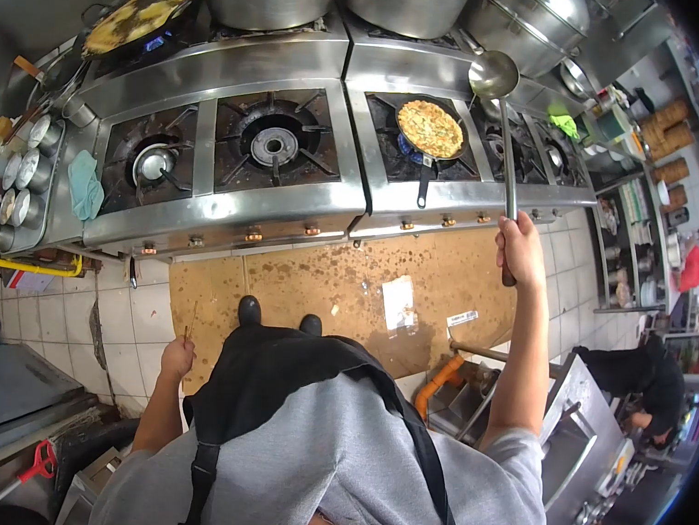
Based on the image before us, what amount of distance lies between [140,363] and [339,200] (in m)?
1.351

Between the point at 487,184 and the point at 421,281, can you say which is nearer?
the point at 487,184

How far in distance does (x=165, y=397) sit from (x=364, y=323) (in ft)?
3.440

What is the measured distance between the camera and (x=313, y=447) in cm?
20.7

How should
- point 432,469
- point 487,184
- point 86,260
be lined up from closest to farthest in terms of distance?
point 432,469, point 487,184, point 86,260

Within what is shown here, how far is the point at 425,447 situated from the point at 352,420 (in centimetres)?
7.7

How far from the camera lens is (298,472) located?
179 millimetres

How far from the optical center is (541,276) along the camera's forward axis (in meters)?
0.339

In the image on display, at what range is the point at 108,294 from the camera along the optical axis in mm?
1113

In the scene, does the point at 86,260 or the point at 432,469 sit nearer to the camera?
the point at 432,469

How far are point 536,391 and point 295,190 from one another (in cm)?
61.5

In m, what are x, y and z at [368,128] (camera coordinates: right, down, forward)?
(0.058, -0.354, 0.692)

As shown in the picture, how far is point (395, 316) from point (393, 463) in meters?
1.222

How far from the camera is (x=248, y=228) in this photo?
0.761m

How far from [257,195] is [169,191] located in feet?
0.731

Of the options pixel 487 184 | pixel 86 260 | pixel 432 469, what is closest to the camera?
pixel 432 469

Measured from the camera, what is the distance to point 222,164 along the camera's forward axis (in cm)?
60.0

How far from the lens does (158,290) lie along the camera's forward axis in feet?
3.916

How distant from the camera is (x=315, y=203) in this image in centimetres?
64.5

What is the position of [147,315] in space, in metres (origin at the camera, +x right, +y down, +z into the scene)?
(-1.021, 0.281, 1.161)

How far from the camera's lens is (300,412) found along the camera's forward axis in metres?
0.248

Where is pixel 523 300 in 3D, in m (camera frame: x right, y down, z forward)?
(0.253, 0.055, 0.349)
